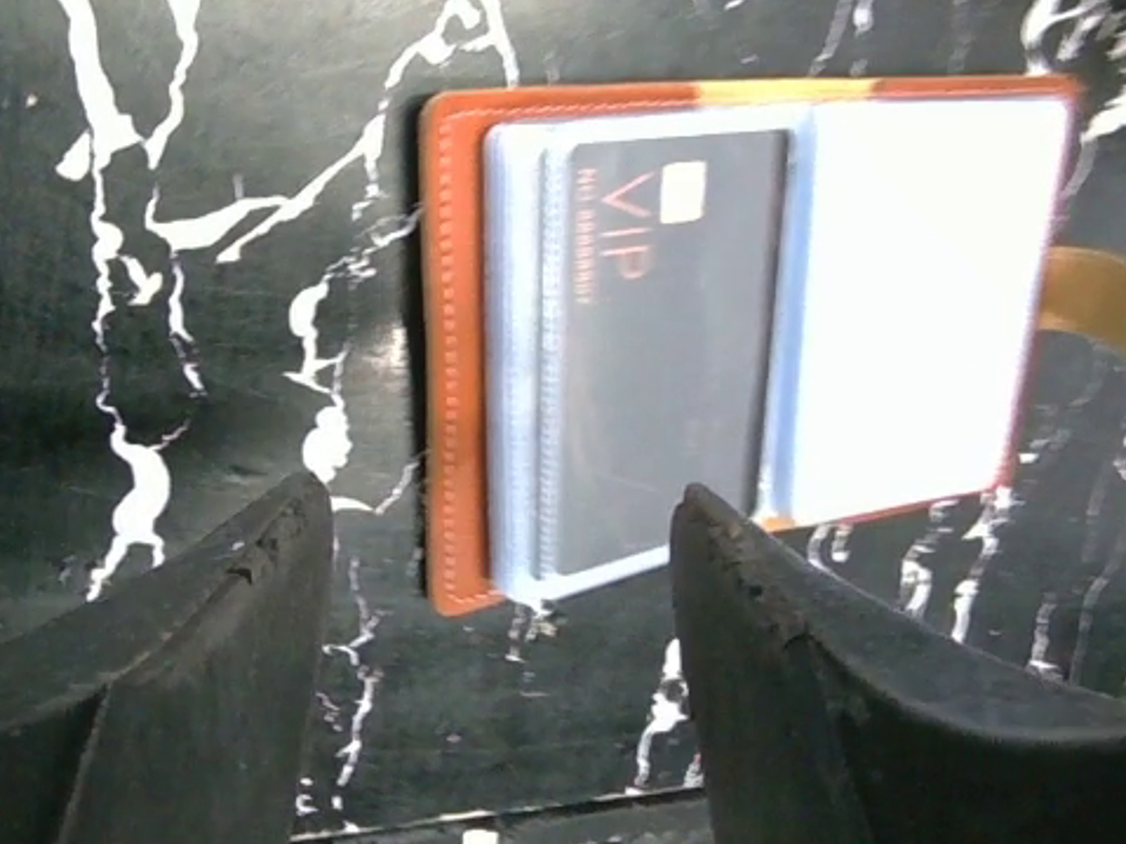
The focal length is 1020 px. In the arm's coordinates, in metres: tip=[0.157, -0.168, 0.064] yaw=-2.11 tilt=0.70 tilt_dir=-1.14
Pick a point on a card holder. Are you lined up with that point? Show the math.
Card holder: at (492, 323)
Going straight down, the gripper lands at: (383, 396)
Error right in the picture: about 0.018 m
Error up in the picture: about 0.015 m
Picture right, in the arm's axes = (cos(yaw), sin(yaw)) = (cos(-2.11), sin(-2.11)) = (-0.513, -0.858)
Picture up, in the arm's axes = (-sin(yaw), cos(yaw)) = (0.858, -0.513)
Move = error right * picture right + error up * picture up = 0.018 * (-0.513, -0.858) + 0.015 * (0.858, -0.513) = (0.004, -0.023) m
Goal = tip + move = (0.157, -0.168) + (0.004, -0.023) = (0.161, -0.191) m
Distance to move = sqrt(0.004^2 + (-0.023)^2) = 0.023 m
Lined up (within 0.02 m)? 0.023 >= 0.02, so no
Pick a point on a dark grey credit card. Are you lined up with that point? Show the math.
Dark grey credit card: at (673, 198)
Going straight down, the gripper lands at: (383, 396)
Error right in the picture: about 0.052 m
Error up in the picture: about 0.037 m
Picture right, in the arm's axes = (cos(yaw), sin(yaw)) = (cos(-2.11), sin(-2.11)) = (-0.513, -0.858)
Picture up, in the arm's axes = (-sin(yaw), cos(yaw)) = (0.858, -0.513)
Move = error right * picture right + error up * picture up = 0.052 * (-0.513, -0.858) + 0.037 * (0.858, -0.513) = (0.005, -0.064) m
Goal = tip + move = (0.157, -0.168) + (0.005, -0.064) = (0.162, -0.232) m
Distance to move = sqrt(0.005^2 + (-0.064)^2) = 0.064 m
Lined up (within 0.02 m)? 0.064 >= 0.02, so no
